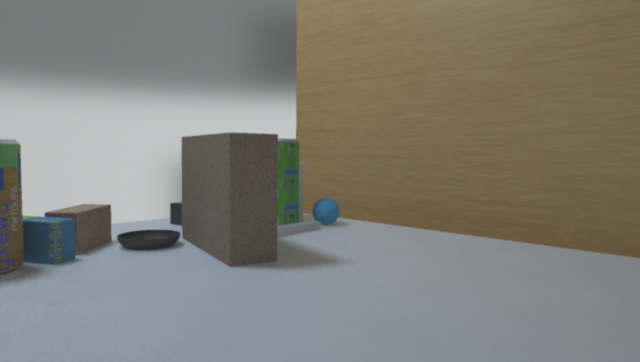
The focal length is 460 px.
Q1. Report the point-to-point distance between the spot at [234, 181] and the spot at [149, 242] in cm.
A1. 14.5 centimeters.

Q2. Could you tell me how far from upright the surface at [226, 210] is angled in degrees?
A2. 0 degrees.

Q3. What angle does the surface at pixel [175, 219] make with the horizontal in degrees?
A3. 90 degrees.

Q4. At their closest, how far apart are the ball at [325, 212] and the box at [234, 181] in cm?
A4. 15.4 centimeters.

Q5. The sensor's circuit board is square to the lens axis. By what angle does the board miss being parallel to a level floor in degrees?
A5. 87 degrees.

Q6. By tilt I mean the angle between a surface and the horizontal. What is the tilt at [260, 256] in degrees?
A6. 90 degrees.

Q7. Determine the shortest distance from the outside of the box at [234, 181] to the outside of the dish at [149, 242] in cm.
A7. 1.1 centimeters.

